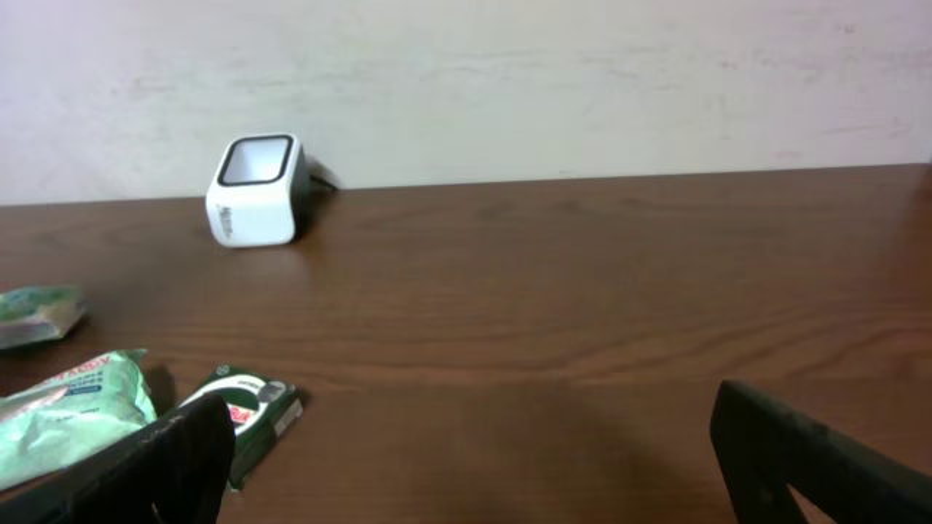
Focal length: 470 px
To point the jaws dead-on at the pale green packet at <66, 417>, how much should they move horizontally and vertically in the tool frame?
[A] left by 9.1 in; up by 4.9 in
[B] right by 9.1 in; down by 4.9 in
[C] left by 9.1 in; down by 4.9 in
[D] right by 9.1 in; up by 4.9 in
C
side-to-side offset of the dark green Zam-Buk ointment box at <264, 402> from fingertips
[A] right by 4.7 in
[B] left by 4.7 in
B
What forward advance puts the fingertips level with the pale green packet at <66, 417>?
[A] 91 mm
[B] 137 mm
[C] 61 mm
B
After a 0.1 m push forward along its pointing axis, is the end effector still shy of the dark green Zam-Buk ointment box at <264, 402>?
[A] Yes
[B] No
A
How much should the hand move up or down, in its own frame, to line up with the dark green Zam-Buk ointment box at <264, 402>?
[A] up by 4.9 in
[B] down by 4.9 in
B
